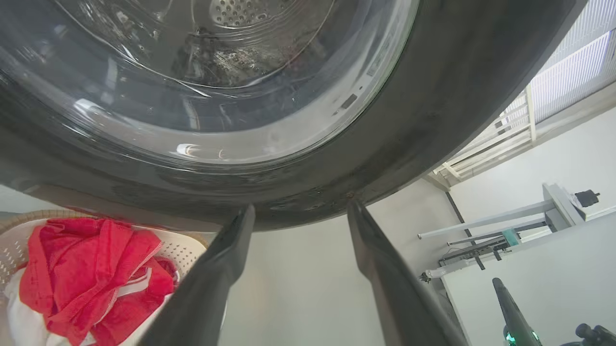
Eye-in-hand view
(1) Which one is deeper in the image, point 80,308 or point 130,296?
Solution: Point 130,296.
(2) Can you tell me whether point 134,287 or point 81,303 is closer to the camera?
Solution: Point 81,303.
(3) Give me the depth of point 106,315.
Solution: Approx. 33.3 centimeters.
